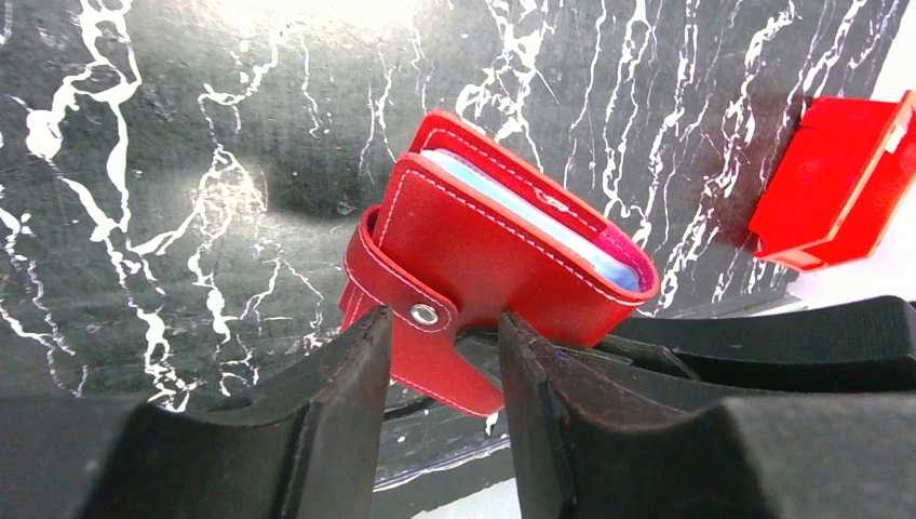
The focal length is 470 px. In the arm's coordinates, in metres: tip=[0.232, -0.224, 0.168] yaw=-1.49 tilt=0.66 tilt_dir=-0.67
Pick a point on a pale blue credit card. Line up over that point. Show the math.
Pale blue credit card: at (459, 168)
Going straight down, the gripper lands at: (435, 313)
Error right in the picture ≈ 0.001 m
Error up in the picture ≈ 0.049 m
Picture right, in the arm's axes = (cos(yaw), sin(yaw)) = (cos(-1.49), sin(-1.49)) = (0.081, -0.997)
Picture up, in the arm's axes = (-sin(yaw), cos(yaw)) = (0.997, 0.081)
Move = error right × picture right + error up × picture up = 0.001 × (0.081, -0.997) + 0.049 × (0.997, 0.081) = (0.049, 0.003) m
Goal = tip + move = (0.232, -0.224) + (0.049, 0.003) = (0.281, -0.221) m
Distance to move = √(0.049² + 0.003²) = 0.049 m
Lined up before moving (within 0.02 m)? 0.049 ≥ 0.02, so no
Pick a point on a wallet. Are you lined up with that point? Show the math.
Wallet: at (462, 254)
Going straight down, the gripper lands at: (435, 313)
Error right in the picture ≈ 0.001 m
Error up in the picture ≈ 0.025 m
Picture right, in the arm's axes = (cos(yaw), sin(yaw)) = (cos(-1.49), sin(-1.49)) = (0.081, -0.997)
Picture up, in the arm's axes = (-sin(yaw), cos(yaw)) = (0.997, 0.081)
Move = error right × picture right + error up × picture up = 0.001 × (0.081, -0.997) + 0.025 × (0.997, 0.081) = (0.025, 0.001) m
Goal = tip + move = (0.232, -0.224) + (0.025, 0.001) = (0.257, -0.223) m
Distance to move = √(0.025² + 0.001²) = 0.025 m
Lined up (within 0.02 m)? 0.025 ≥ 0.02, so no
